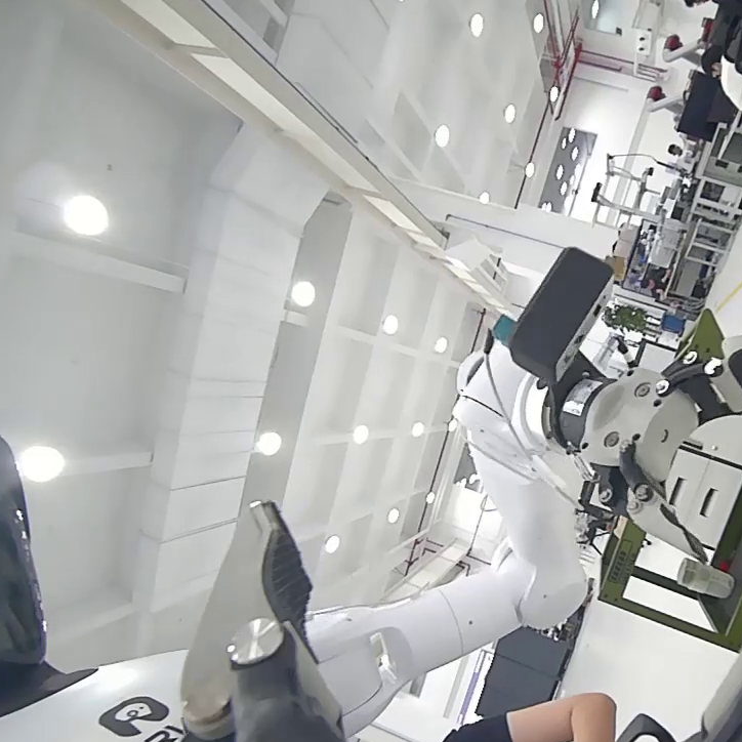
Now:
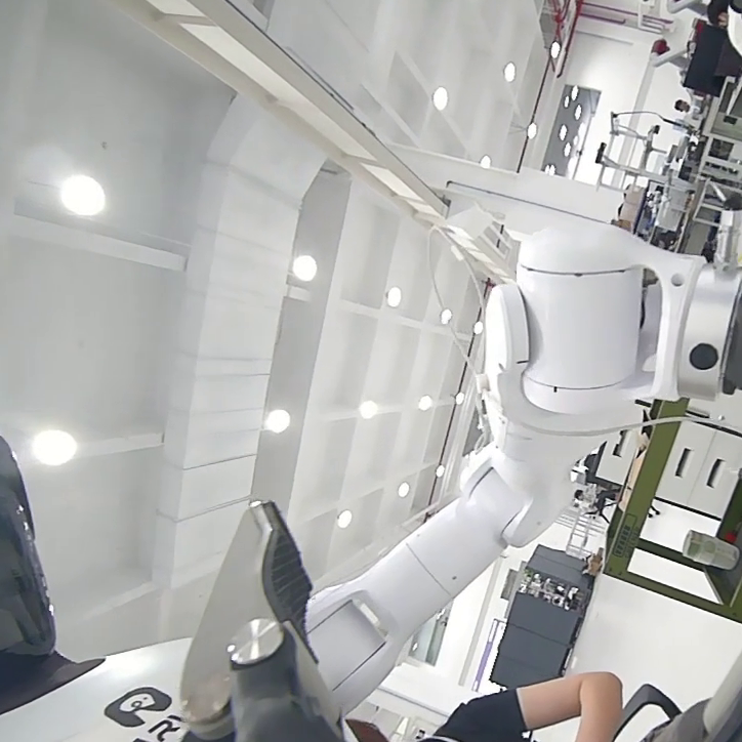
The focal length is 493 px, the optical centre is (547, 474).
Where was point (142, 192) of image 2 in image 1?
[146, 214]
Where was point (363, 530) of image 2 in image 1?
[351, 555]
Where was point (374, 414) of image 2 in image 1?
[366, 439]
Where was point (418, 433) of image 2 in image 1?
[410, 459]
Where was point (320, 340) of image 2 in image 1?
[315, 365]
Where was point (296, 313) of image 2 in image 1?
[293, 337]
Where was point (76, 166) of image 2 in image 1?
[80, 186]
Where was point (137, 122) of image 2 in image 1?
[144, 146]
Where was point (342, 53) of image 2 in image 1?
[349, 89]
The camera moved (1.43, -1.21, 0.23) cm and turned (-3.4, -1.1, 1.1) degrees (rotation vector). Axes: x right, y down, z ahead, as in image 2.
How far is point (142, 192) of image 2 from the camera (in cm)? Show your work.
Same point in image 1: (146, 214)
Lens distortion: too large to triangulate
Depth: about 322.6 cm
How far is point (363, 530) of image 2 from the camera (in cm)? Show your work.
Same point in image 1: (351, 555)
Lens distortion: small
Corrected for the turn = (351, 555) rotated by (3.4, 1.1, -1.1) degrees = (365, 528)
Disparity in x = 365 - 363 = 2 px, too small to triangulate
Depth: about 628.5 cm
